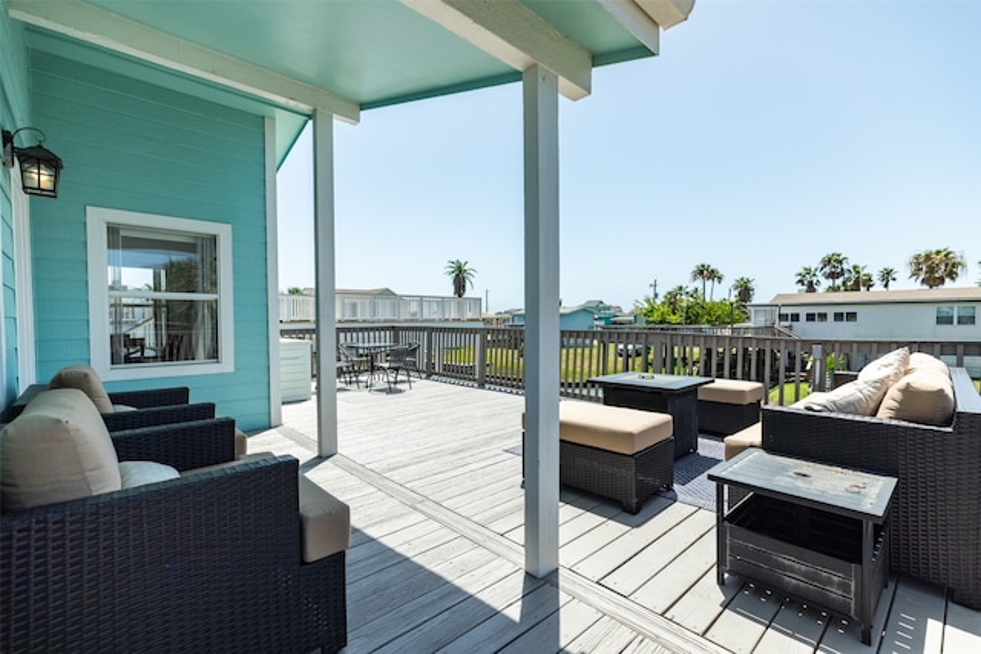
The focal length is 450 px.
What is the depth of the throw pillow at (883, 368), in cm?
271.5
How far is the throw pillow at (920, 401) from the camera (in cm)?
216.4
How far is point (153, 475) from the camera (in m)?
1.622
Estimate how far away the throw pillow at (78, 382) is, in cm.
236.0
